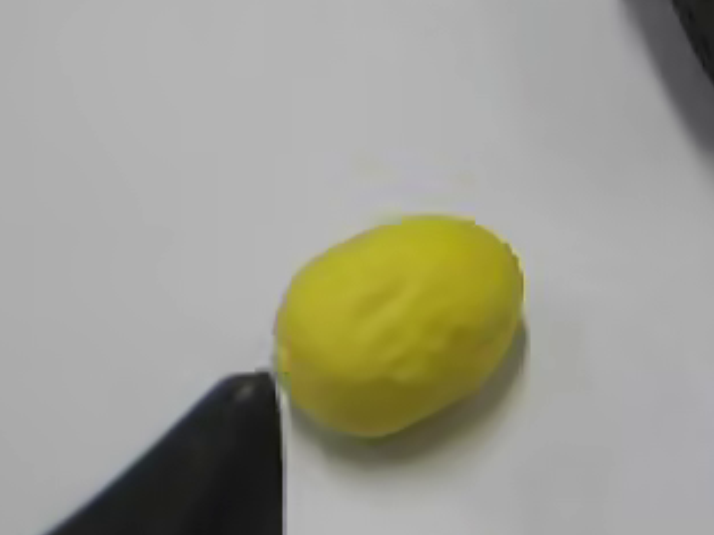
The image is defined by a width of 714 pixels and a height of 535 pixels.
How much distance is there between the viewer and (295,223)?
441 millimetres

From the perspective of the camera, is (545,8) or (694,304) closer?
(694,304)

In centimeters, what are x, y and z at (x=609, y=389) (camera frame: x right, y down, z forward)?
(8.7, 4.2, 38.8)

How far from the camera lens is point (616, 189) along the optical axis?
1.433 ft

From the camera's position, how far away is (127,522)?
0.301 feet

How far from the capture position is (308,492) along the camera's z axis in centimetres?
37.8

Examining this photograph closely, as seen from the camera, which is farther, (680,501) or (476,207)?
(476,207)

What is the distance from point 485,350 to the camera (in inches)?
14.38

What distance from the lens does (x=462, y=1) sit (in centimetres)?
50.5

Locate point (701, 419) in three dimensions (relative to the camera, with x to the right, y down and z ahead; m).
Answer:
(0.117, 0.052, 0.379)

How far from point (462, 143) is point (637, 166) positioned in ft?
0.235

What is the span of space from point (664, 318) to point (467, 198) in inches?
3.55

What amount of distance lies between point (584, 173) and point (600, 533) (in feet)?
0.481

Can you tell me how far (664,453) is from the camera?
0.374 meters

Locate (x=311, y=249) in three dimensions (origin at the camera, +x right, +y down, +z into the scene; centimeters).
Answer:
(-1.7, -0.7, 43.3)

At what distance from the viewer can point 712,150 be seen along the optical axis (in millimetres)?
444

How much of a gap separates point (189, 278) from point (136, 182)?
5.3cm

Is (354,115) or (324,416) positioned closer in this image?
(324,416)

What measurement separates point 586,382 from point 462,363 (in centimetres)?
5.6

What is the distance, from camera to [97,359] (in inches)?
16.29
